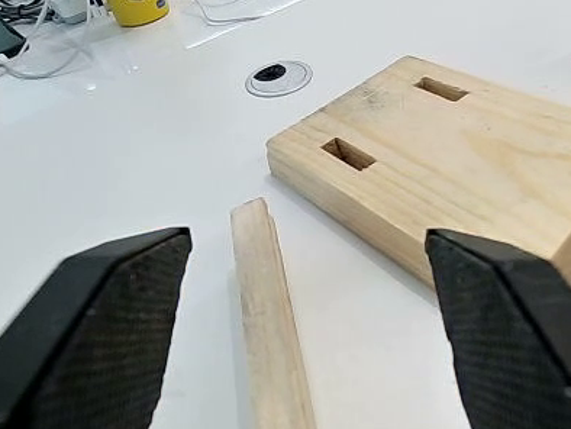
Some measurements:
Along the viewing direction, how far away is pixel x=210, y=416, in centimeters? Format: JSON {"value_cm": 18.6}
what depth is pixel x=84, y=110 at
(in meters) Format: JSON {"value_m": 0.414}
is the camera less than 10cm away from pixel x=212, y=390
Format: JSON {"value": false}
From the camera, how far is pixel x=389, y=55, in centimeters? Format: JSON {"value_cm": 37.3}
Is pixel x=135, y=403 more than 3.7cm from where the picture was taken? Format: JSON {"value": true}
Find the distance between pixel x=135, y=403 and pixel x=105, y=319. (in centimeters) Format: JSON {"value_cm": 1.9}
